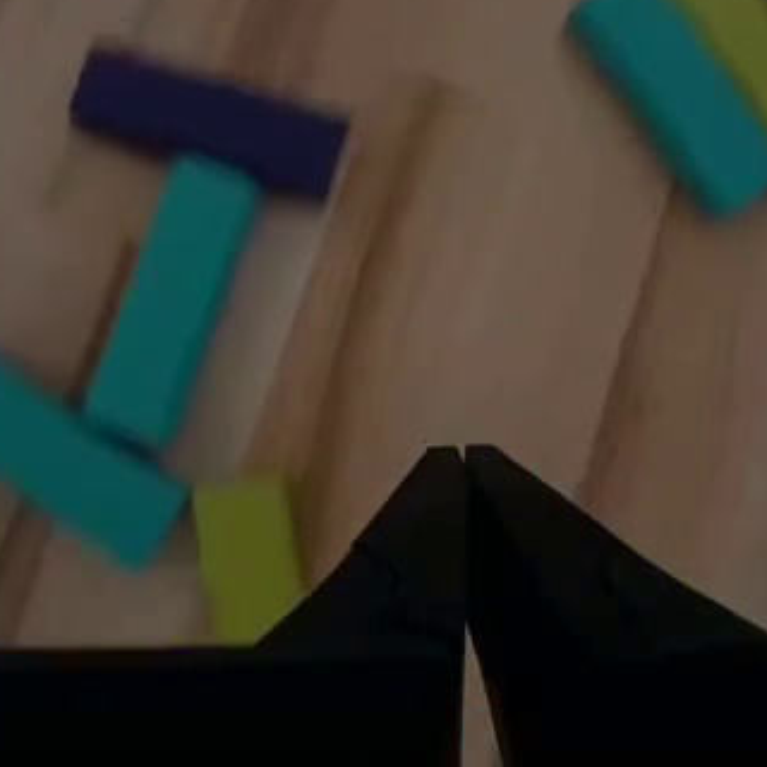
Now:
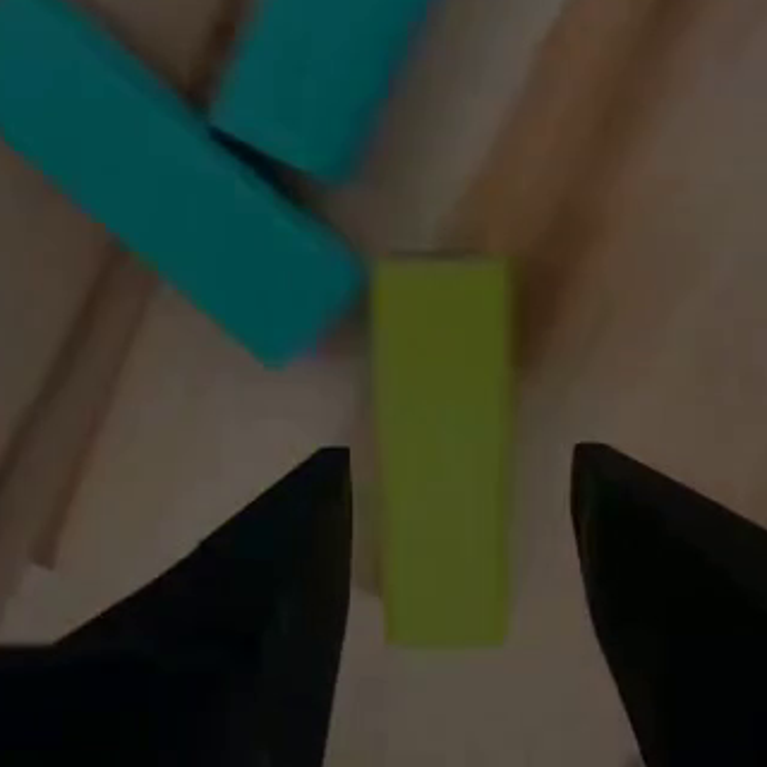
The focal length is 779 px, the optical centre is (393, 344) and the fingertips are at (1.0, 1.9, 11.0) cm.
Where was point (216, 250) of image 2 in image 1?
[90, 493]
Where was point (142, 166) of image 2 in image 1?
[39, 447]
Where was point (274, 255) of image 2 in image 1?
[127, 492]
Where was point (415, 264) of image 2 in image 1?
[218, 486]
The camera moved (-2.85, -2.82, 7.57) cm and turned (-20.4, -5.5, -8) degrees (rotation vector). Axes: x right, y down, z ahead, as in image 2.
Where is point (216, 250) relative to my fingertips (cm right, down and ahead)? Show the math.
Same point in image 1: (90, 493)
Lens distortion: small
Corrected for the turn = (90, 493) rotated by (20.4, 5.5, 8) degrees = (174, 175)
Parallax in y = 175 - 250 = -75 px
Pixels from centre = 175 - 344 = -169 px
Depth = (focal length * move down - pixels from centre * move ahead) / parallax = (779 * (-2.82) - (-169) * 7.57) / (-75) = (-2196.78 - (-1279.33)) / (-75) = -917.45 / (-75) = 12.2 cm
Right of the camera = (x - centre x) * depth / focal length = (216 - 393) * 12.2 / 779 = -2.8 cm
Down from the camera = (y - centre y) * depth / focal length = (250 - 344) * 12.2 / 779 = -1.5 cm
From the fingertips = (right, down, depth) - fingertips = (-2.8, -1.5, 12.2) - (1.0, 1.9, 11.0) = (-3.8, -3.4, 1.2) cm
Between the fingers? no
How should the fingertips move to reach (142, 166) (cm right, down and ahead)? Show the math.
Same point in image 1: (39, 447)
Lens distortion: small
Corrected for the turn = (39, 447) rotated by (20.4, 5.5, 8) degrees = (127, 123)
Parallax in y = 123 - 166 = -43 px
Pixels from centre = 123 - 344 = -221 px
Depth = (focal length * move down - pixels from centre * move ahead) / parallax = (779 * (-2.82) - (-221) * 7.57) / (-43) = (-2196.78 - (-1672.97)) / (-43) = -523.81 / (-43) = 12.2 cm
Right of the camera = (x - centre x) * depth / focal length = (142 - 393) * 12.2 / 779 = -3.9 cm
Down from the camera = (y - centre y) * depth / focal length = (166 - 344) * 12.2 / 779 = -2.8 cm
From the fingertips = (right, down, depth) - fingertips = (-3.9, -2.8, 12.2) - (1.0, 1.9, 11.0) = (-4.9, -4.7, 1.2) cm
Between the fingers? no
